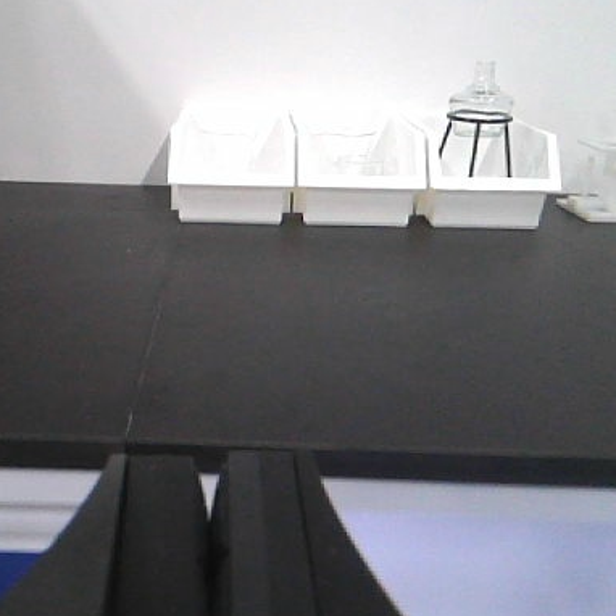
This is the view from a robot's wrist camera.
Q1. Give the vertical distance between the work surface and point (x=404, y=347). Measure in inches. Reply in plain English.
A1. Measured up from the work surface, point (x=404, y=347) is at 0.0 inches.

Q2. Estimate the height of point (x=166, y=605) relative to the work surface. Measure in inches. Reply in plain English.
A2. Relative to the work surface, the height of point (x=166, y=605) is 8.2 inches.

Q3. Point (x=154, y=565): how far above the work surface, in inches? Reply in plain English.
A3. Point (x=154, y=565) is 8.1 inches above the work surface.

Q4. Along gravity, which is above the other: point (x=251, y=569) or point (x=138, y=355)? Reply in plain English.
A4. The one that's higher is point (x=251, y=569).

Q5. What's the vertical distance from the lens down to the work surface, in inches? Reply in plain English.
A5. The lens's height over the work surface is 10.7 inches.

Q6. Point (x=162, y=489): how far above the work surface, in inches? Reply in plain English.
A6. Point (x=162, y=489) is 8.1 inches above the work surface.

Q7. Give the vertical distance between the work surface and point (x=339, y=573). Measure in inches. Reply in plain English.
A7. Measured up from the work surface, point (x=339, y=573) is at 8.3 inches.

